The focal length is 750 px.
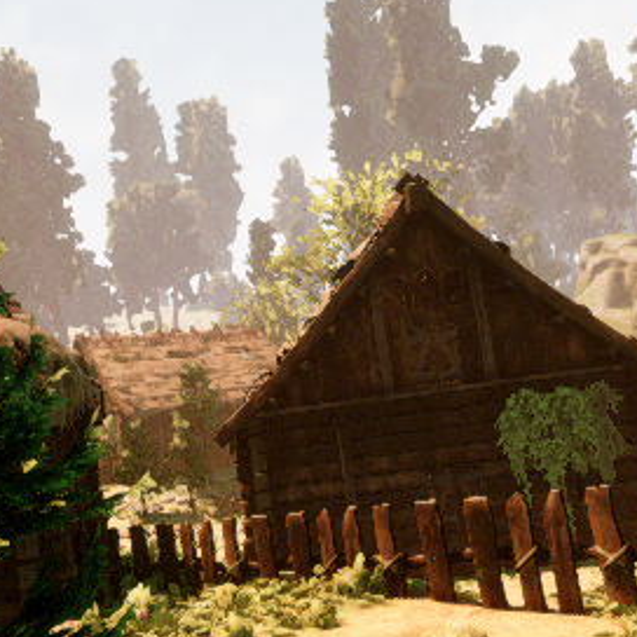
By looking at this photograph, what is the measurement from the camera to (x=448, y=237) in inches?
630

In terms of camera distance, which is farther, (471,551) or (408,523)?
(408,523)

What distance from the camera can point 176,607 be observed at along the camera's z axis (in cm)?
915

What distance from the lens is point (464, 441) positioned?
49.8 ft

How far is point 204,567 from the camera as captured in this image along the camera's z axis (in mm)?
10650

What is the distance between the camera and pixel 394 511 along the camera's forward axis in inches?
590

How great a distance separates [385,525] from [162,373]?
105ft

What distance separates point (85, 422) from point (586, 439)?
1023cm

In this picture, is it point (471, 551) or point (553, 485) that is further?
point (553, 485)

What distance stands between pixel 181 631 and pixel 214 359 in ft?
115

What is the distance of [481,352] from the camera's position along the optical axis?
51.3 ft

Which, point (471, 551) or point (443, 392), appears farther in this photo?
point (443, 392)

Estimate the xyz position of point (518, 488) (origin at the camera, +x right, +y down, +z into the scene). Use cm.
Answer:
(385, 339, 1511)

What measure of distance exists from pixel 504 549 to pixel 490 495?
6859 mm

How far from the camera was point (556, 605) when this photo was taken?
482 inches

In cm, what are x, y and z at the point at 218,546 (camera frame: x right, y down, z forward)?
(-293, 658, 2101)

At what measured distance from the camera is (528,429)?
1519 centimetres

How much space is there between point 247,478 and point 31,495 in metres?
12.9

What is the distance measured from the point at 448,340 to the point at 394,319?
3.89 ft

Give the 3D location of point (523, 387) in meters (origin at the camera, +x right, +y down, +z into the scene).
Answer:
(3.98, 1.43, 15.34)

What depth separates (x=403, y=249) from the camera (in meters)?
15.9
